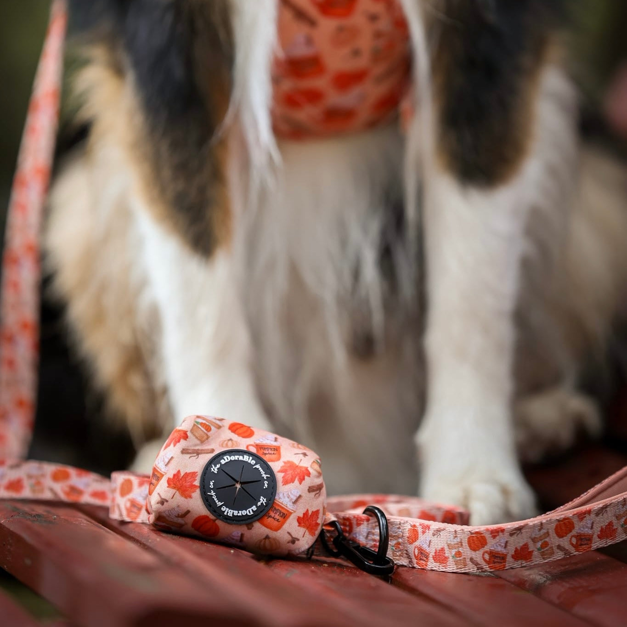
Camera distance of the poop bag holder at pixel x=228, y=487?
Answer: About 20.6 inches.
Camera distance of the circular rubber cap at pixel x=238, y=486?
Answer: About 20.7 inches.
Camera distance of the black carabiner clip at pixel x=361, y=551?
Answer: About 21.7 inches.
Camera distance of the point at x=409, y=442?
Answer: About 32.2 inches.
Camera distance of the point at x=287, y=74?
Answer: About 27.5 inches.
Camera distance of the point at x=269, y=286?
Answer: About 30.4 inches.
